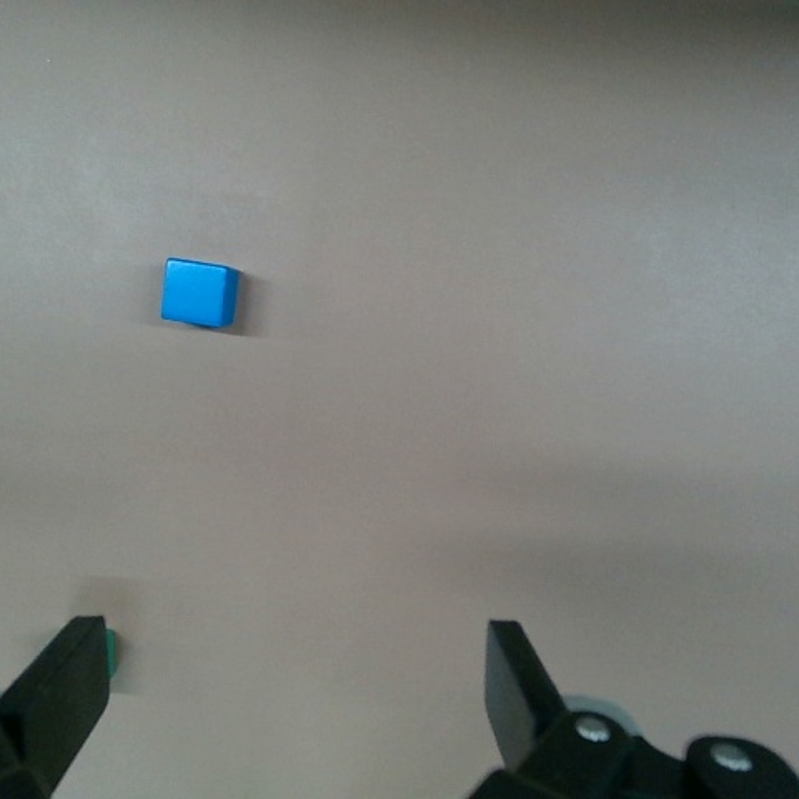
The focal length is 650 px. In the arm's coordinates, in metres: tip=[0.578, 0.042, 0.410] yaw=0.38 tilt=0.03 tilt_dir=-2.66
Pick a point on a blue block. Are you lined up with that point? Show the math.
Blue block: pixel (200, 292)
Where the gripper would land: (346, 414)
Error right in the image ≈ -0.115 m
Error up in the image ≈ 0.106 m
Image right, in the arm's axes = (cos(yaw), sin(yaw)) = (cos(0.38), sin(0.38)) = (0.929, 0.371)
Image up, in the arm's axes = (-sin(yaw), cos(yaw)) = (-0.371, 0.929)
Move = error right · image right + error up · image up = -0.115 · (0.929, 0.371) + 0.106 · (-0.371, 0.929) = (-0.146, 0.056) m
Goal = tip + move = (0.578, 0.042) + (-0.146, 0.056) = (0.432, 0.098) m
Length of the move = √((-0.146)² + 0.056²) = 0.156 m
Lined up (within 0.02 m)? 0.156 ≥ 0.02, so no
